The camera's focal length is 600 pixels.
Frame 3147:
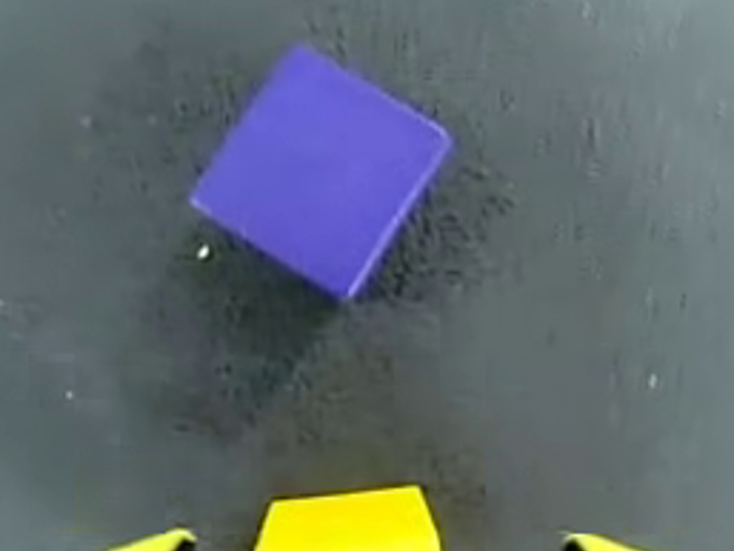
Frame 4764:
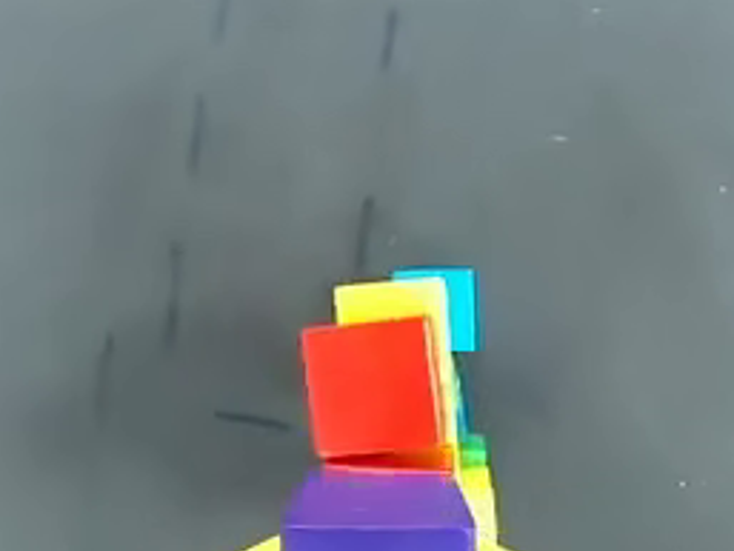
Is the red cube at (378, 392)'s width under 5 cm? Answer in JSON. {"result": true}
